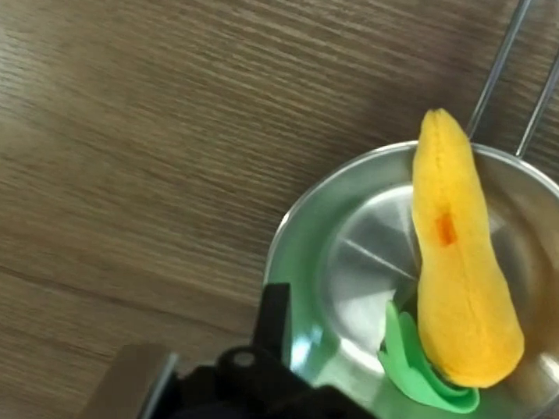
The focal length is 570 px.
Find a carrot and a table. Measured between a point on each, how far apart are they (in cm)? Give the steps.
Carrot: pixel (465, 300), depth ~ 19.7 cm
Table: pixel (72, 153), depth ~ 25.8 cm
Gap across the image ~ 17.4 cm
Depth gap = 25.8 - 19.7 = 6.1 cm
Distance = sqrt(gap across the image**2 + depth gap**2) = sqrt(17.4**2 + 6.1**2) = 18.4 cm
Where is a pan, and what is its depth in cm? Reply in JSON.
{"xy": [372, 267], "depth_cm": 25.1}
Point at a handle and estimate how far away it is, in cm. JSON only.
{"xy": [503, 59], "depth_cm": 21.5}
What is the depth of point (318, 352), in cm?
25.9
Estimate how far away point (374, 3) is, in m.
0.22
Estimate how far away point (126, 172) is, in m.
0.26
